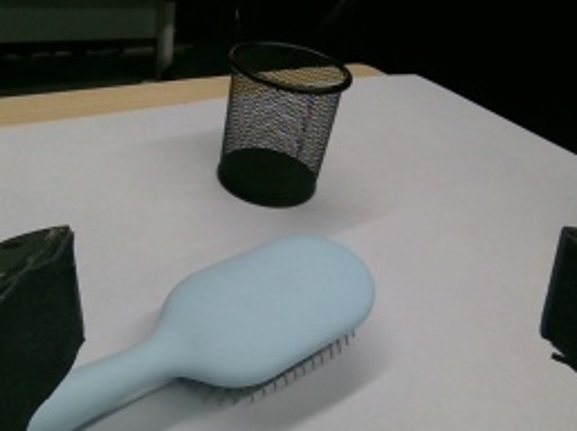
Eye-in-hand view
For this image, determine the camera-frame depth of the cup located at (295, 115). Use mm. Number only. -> 333
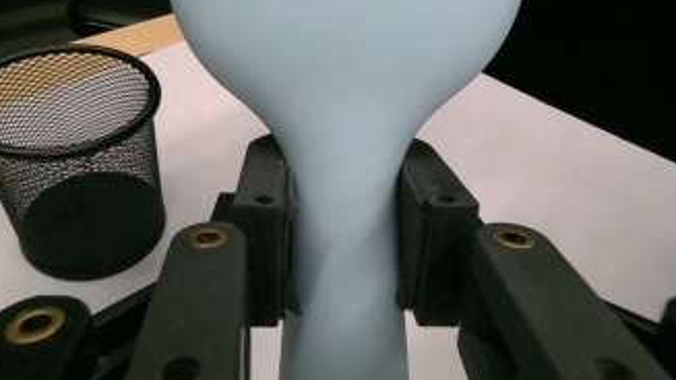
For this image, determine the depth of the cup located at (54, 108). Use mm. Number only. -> 252
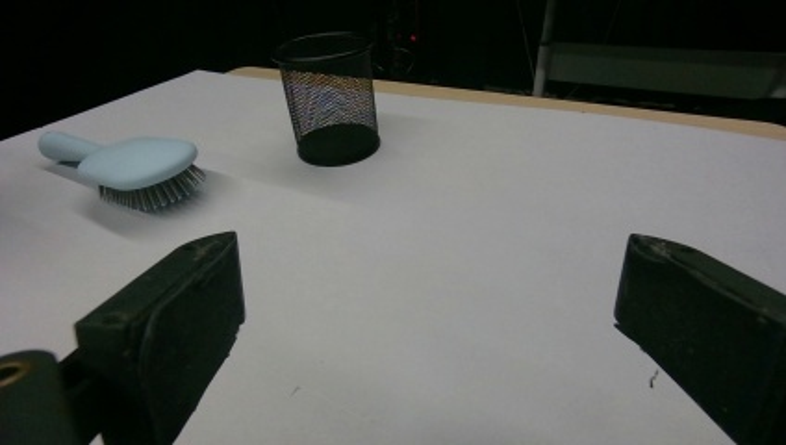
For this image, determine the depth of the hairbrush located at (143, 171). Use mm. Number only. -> 304
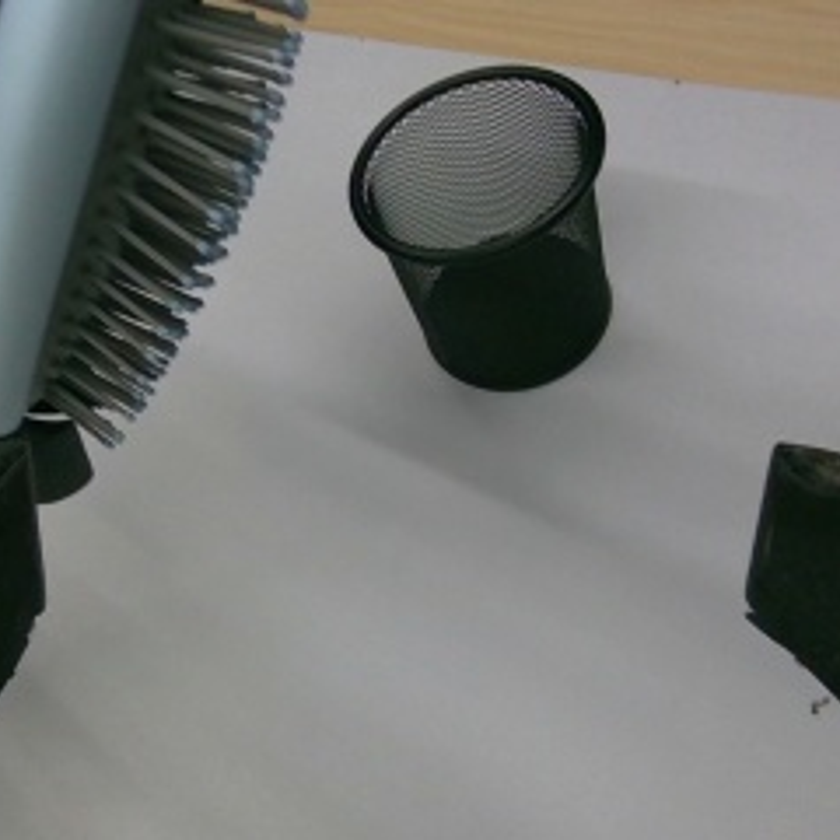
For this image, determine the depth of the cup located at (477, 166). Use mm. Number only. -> 312
